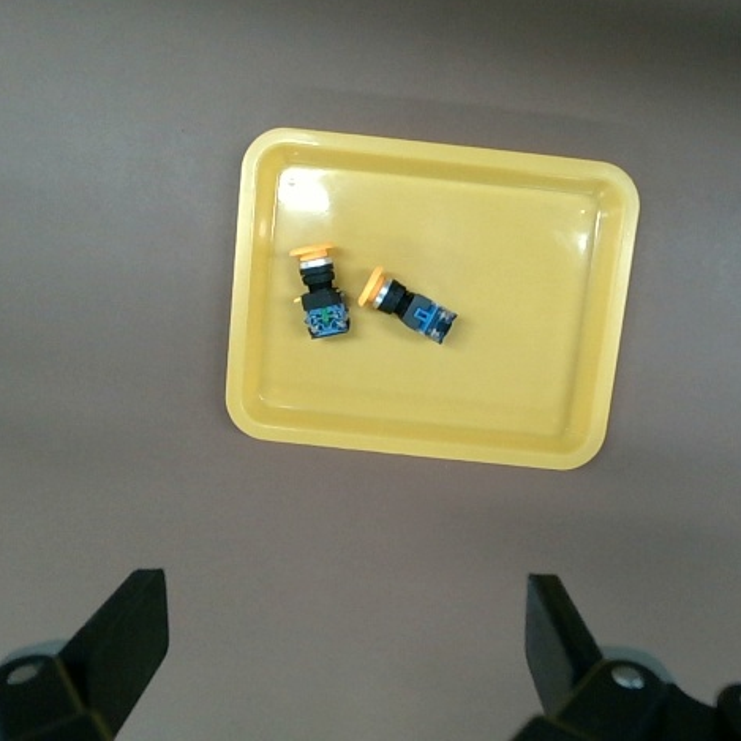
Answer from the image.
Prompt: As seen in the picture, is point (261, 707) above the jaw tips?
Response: no

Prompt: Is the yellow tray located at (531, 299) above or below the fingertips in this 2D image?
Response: above

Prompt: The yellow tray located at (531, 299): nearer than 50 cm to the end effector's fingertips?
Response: yes

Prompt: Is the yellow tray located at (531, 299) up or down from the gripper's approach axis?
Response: up

